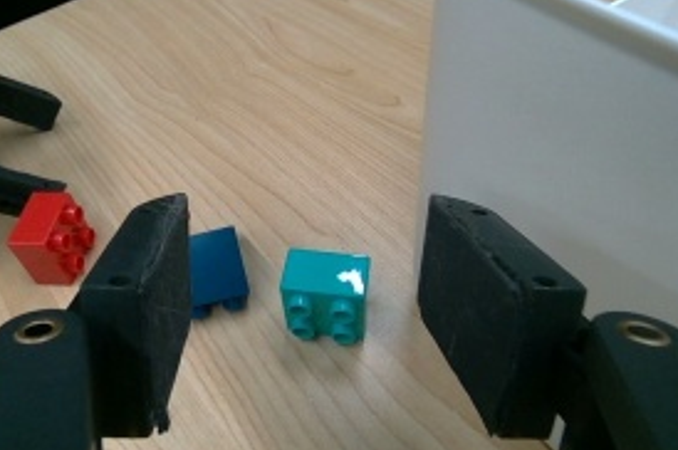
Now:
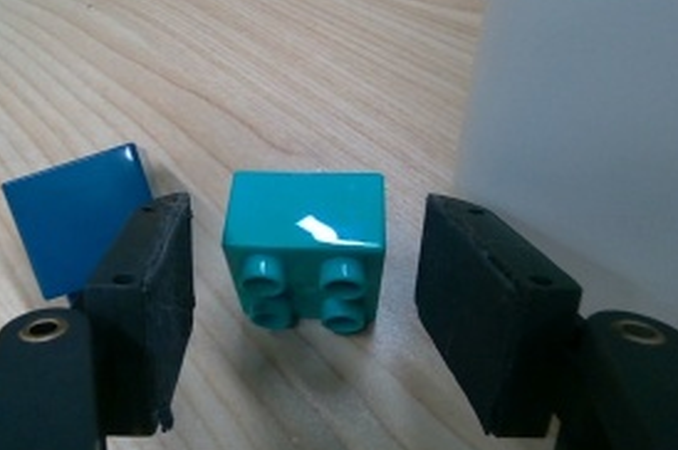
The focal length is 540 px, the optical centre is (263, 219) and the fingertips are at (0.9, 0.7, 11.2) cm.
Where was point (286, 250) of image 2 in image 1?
[313, 293]
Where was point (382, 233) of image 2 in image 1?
[365, 288]
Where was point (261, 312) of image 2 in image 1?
[297, 327]
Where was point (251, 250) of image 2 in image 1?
[294, 292]
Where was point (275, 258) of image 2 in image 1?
[307, 297]
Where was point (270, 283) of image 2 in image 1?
[304, 310]
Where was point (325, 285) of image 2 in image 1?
[333, 314]
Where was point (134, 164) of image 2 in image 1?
[233, 238]
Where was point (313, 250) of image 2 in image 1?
[327, 294]
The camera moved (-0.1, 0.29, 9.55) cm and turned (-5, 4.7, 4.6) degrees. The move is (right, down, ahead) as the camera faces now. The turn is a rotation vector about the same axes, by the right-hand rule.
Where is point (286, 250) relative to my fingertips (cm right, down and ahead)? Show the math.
Match in image 1: (313, 293)
Lens distortion: small
Without the rotation = (313, 293) rotated by (5, -4.7, -4.6) degrees = (272, 243)
Parallax in x = 272 - 286 = -14 px
Pixels from centre = 272 - 263 = 9 px
Depth = (focal length · move right - pixels from centre · move ahead) / parallax = (540 · (-0.1) - 9 · 9.55) / (-14) = (-54 - 85.95) / (-14) = -139.95 / (-14) = 10.0 cm
Right of the camera = (x - centre x) · depth / focal length = (286 - 263) · 10.0 / 540 = 0.4 cm
Down from the camera = (y - centre y) · depth / focal length = (250 - 219) · 10.0 / 540 = 0.6 cm
Offset = (right, down, depth) - fingertips = (0.4, 0.6, 10.0) - (0.9, 0.7, 11.2) = (-0.5, -0.1, -1.2) cm
Between the fingers? yes
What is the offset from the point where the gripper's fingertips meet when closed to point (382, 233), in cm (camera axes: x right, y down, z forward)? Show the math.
Match in image 1: (365, 288)
Lens distortion: small
Without the rotation = (365, 288) rotated by (5, -4.7, -4.6) degrees = (322, 234)
Parallax in x = 322 - 382 = -60 px
Pixels from centre = 322 - 263 = 59 px
Depth = (focal length · move right - pixels from centre · move ahead) / parallax = (540 · (-0.1) - 59 · 9.55) / (-60) = (-54 - 563.45) / (-60) = -617.45 / (-60) = 10.3 cm
Right of the camera = (x - centre x) · depth / focal length = (382 - 263) · 10.3 / 540 = 2.3 cm
Down from the camera = (y - centre y) · depth / focal length = (233 - 219) · 10.3 / 540 = 0.3 cm
Offset = (right, down, depth) - fingertips = (2.3, 0.3, 10.3) - (0.9, 0.7, 11.2) = (1.4, -0.4, -0.9) cm
Between the fingers? yes
